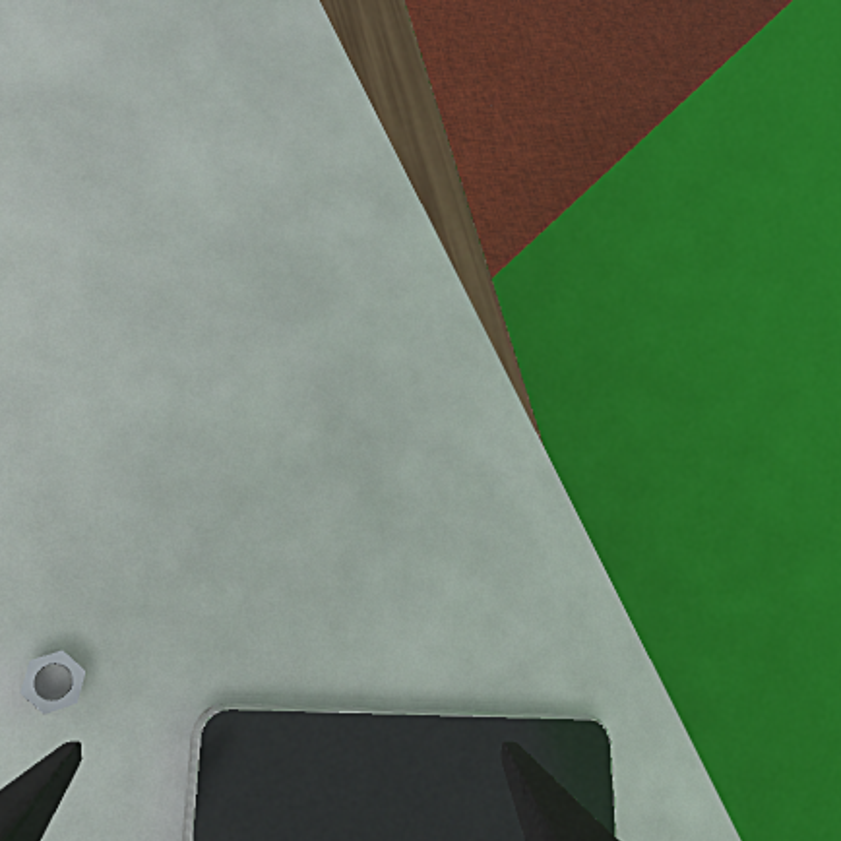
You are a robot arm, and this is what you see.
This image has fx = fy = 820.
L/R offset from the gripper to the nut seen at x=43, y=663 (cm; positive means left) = 7.9
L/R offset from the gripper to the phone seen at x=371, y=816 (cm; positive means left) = -1.8
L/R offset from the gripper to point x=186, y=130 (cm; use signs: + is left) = 5.1
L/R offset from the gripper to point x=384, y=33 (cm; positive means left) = -2.8
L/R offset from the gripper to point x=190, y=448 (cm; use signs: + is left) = 4.4
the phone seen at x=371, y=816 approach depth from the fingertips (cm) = 9.3
